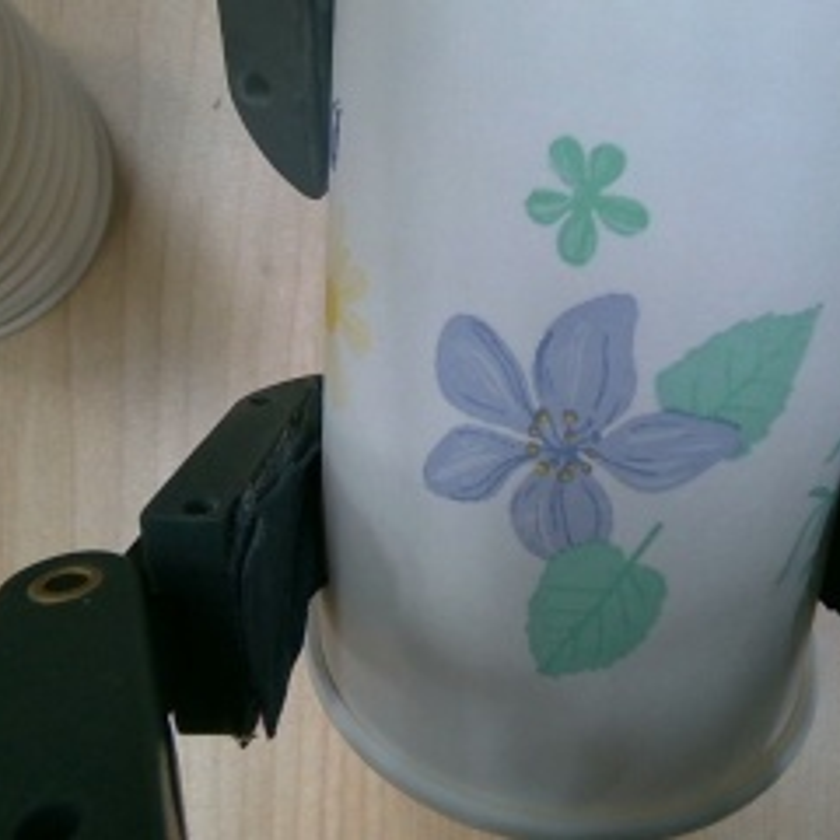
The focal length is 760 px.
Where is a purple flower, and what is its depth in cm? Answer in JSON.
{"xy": [551, 432], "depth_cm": 5.7}
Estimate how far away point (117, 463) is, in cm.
16.1
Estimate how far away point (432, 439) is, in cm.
6.0
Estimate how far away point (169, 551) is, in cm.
6.3
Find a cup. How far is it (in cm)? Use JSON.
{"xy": [617, 173], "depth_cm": 5.2}
